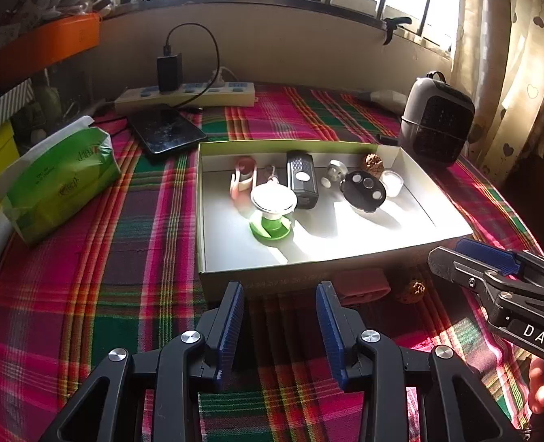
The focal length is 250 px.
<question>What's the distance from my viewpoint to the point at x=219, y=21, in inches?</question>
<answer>about 15.4 inches</answer>
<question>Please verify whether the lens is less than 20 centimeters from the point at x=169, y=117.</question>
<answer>no</answer>
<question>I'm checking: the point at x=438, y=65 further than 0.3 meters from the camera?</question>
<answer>yes</answer>
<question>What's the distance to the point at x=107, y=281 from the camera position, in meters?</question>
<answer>about 0.155 meters</answer>
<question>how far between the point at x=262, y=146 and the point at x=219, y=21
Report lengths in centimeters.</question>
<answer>about 38.9 centimeters</answer>
